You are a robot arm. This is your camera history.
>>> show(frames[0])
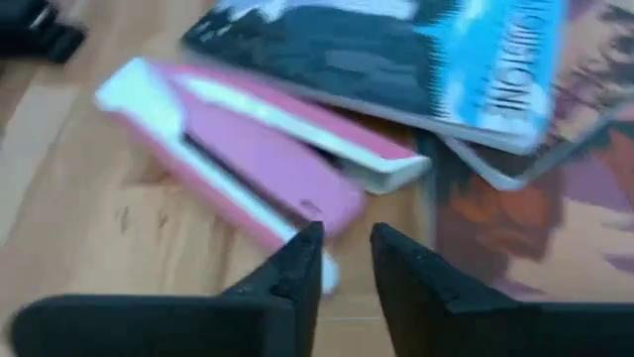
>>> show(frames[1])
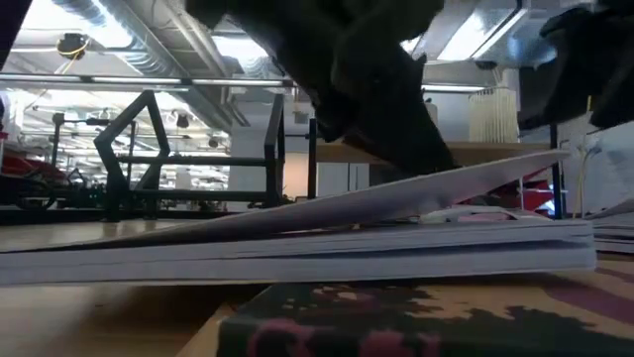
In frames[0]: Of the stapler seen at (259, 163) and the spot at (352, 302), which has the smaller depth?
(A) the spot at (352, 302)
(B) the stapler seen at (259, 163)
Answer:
A
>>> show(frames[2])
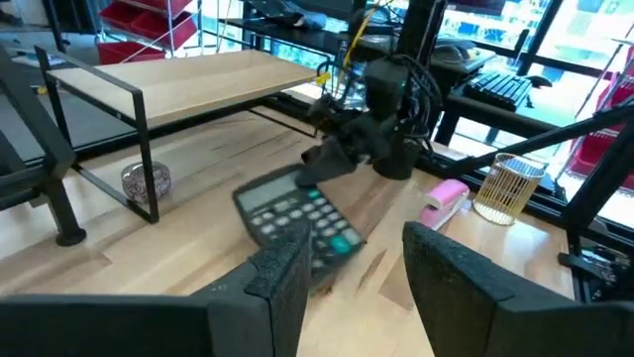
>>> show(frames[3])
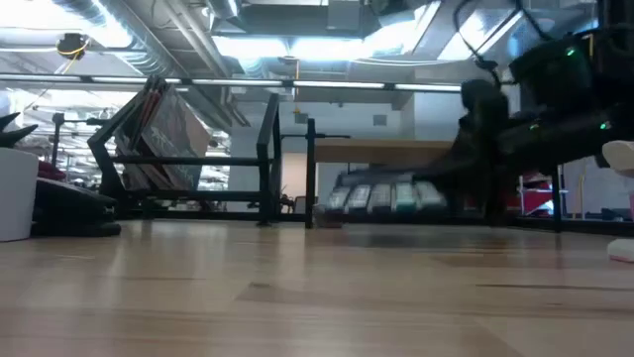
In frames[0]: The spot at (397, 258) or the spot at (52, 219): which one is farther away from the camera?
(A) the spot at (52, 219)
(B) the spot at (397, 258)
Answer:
A
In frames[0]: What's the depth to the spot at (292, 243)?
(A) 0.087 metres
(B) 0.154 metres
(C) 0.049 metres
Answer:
A
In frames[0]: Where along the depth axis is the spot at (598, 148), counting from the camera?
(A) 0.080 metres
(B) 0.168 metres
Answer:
B
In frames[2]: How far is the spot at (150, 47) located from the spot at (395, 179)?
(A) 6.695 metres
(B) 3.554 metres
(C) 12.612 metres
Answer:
B
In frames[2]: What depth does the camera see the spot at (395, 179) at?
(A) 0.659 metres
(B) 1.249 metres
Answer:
A
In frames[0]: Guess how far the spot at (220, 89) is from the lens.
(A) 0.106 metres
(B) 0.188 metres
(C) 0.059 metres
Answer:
B
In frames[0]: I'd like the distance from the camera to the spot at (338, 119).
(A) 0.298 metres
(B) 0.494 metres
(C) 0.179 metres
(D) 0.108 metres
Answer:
C
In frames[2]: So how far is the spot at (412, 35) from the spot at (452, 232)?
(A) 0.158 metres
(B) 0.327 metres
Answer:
B
